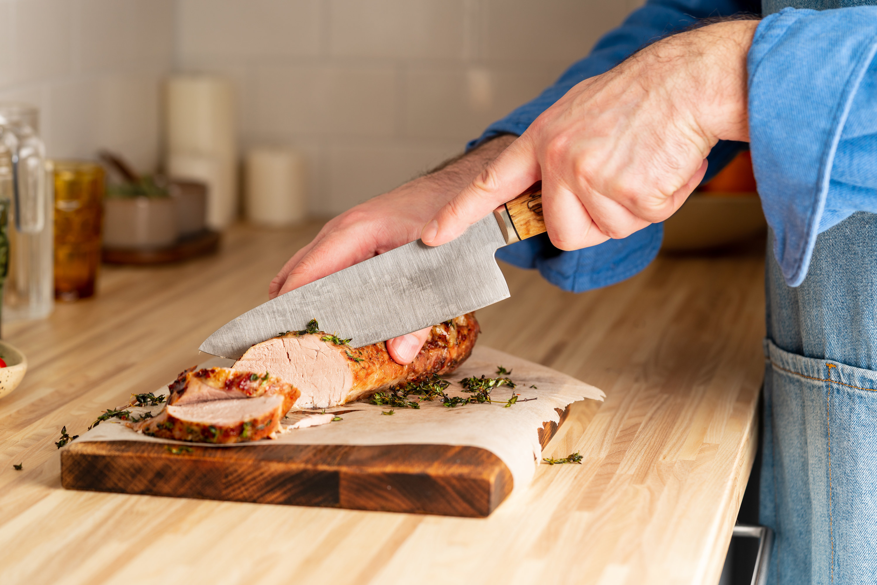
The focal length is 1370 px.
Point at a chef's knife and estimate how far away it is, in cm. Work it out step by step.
Position in the image: (394, 287)
Opposite edges: (207, 353), (544, 229)
Size in pixels = √((544 − 207)² + (353 − 229)²) = 359 px
Physical size ≈ 22.2 cm
Depth = focal length × physical size / size in pixels = 1370 × 22.2 / 359 = 84.7 cm
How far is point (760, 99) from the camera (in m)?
0.723
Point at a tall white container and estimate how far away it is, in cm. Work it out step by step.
Position in the image: (203, 141)
Opposite edges: (189, 74), (221, 229)
Size in pixels = √((221 − 189)² + (229 − 74)²) = 158 px
Physical size ≈ 17.0 cm
Depth = focal length × physical size / size in pixels = 1370 × 17.0 / 158 = 147.4 cm
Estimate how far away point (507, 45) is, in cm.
146.4
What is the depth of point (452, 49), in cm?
147.8
